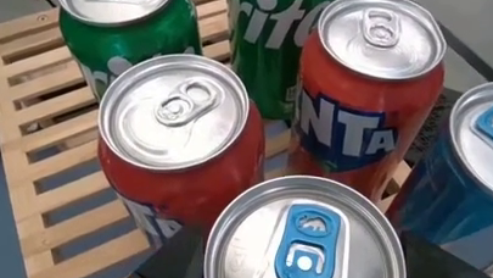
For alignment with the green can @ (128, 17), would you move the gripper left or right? Looks like left.
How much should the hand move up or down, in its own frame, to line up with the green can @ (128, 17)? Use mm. It's 63 millimeters up in the gripper's frame.
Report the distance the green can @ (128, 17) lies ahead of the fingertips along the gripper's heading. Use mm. It's 85 millimeters.
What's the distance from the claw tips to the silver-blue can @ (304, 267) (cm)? About 1.5 centimeters straight-line.
